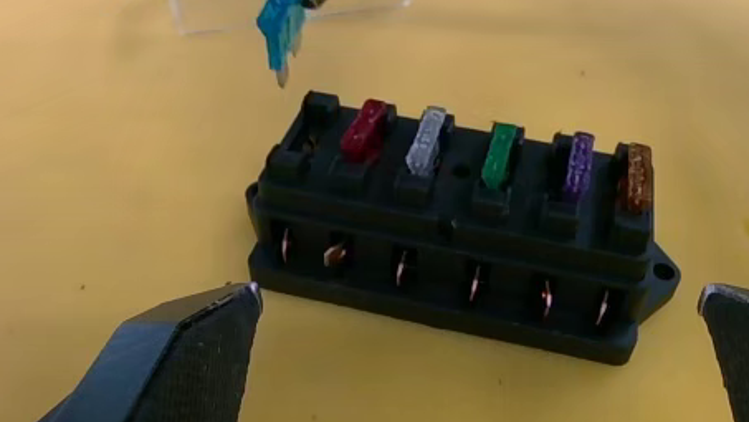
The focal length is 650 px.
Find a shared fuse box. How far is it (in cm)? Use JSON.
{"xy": [425, 220], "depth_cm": 14.4}
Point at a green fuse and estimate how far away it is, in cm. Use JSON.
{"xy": [503, 138], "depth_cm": 15.2}
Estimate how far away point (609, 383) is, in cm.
15.2
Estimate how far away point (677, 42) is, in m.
0.258
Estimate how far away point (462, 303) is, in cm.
15.2
